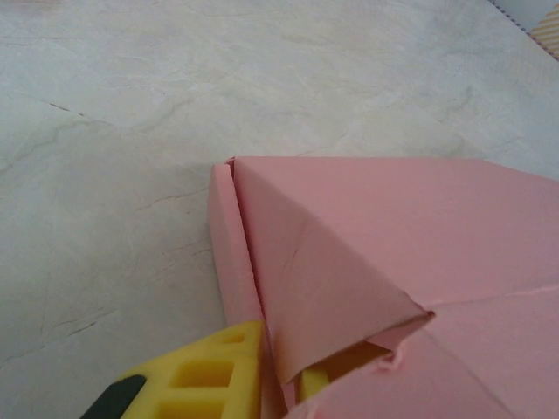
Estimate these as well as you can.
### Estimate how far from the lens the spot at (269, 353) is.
The camera is 9.6 centimetres from the spot at (269, 353).

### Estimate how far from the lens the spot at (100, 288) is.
The camera is 13.3 centimetres from the spot at (100, 288).

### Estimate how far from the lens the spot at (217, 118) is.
The camera is 20.4 centimetres from the spot at (217, 118).

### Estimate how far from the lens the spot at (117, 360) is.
The camera is 12.1 centimetres from the spot at (117, 360).

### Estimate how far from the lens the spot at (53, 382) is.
The camera is 11.2 centimetres from the spot at (53, 382).

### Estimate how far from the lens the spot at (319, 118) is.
The camera is 23.4 centimetres from the spot at (319, 118).

